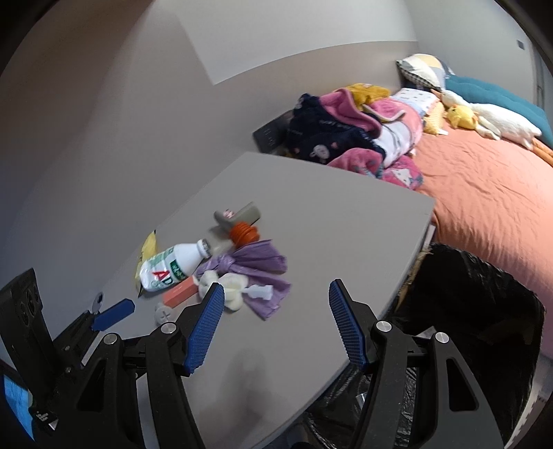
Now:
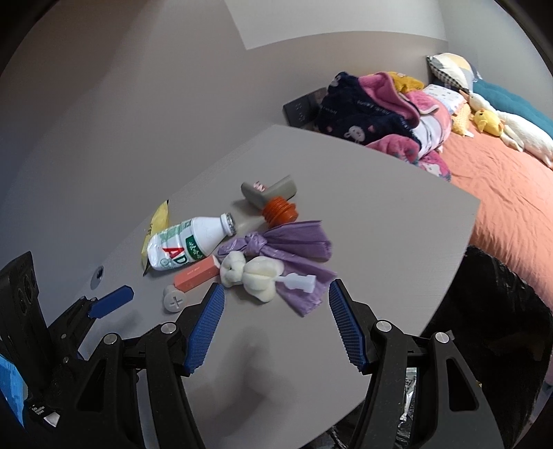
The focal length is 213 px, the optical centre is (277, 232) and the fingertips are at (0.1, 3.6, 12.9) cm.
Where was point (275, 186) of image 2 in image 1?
[240, 213]
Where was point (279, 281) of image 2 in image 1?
[244, 292]
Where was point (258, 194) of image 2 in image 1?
[226, 221]
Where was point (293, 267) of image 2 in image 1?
[256, 279]
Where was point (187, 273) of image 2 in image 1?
[173, 291]
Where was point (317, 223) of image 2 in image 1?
[268, 241]
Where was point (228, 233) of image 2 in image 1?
[205, 256]
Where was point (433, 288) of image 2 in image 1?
[382, 288]
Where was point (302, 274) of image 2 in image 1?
[261, 285]
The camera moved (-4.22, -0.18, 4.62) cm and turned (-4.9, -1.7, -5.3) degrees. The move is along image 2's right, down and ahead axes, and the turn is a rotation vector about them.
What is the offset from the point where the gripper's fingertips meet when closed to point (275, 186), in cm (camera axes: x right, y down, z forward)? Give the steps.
Same point in image 1: (240, 213)
Lens distortion: small
Corrected for the turn = (240, 213) rotated by (4.9, 1.7, 5.3) degrees = (249, 192)
Disparity in x = 249 - 275 = -26 px
Pixels from centre = 249 - 277 = -28 px
Depth = (focal length × move right - pixels from centre × move ahead) / disparity = (213 × (-4.22) - (-28) × 4.62) / (-26) = (-898.86 - (-129.36)) / (-26) = -769.5 / (-26) = 29.6 cm
Right of the camera = (x - centre x) × depth / focal length = (275 - 277) × 29.6 / 213 = -0.3 cm
Down from the camera = (y - centre y) × depth / focal length = (186 - 232) × 29.6 / 213 = -6.4 cm
From the fingertips = (right, down, depth) - fingertips = (-0.3, -6.4, 29.6) - (0.1, 3.6, 12.9) = (-0.4, -10.0, 16.7) cm
If I closed now, would that point be between the fingertips? no
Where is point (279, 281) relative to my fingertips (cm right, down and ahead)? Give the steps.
Same point in image 1: (244, 292)
Lens distortion: too large to triangulate
Estimated depth ≈ 22.7 cm
Right of the camera = (x - centre x) × depth / focal length = (279 - 277) × 22.7 / 213 = 0.2 cm
Down from the camera = (y - centre y) × depth / focal length = (281 - 232) × 22.7 / 213 = 5.2 cm
From the fingertips = (right, down, depth) - fingertips = (0.2, 5.2, 22.7) - (0.1, 3.6, 12.9) = (0.1, 1.6, 9.8) cm
If I closed now, would that point be between the fingertips? no
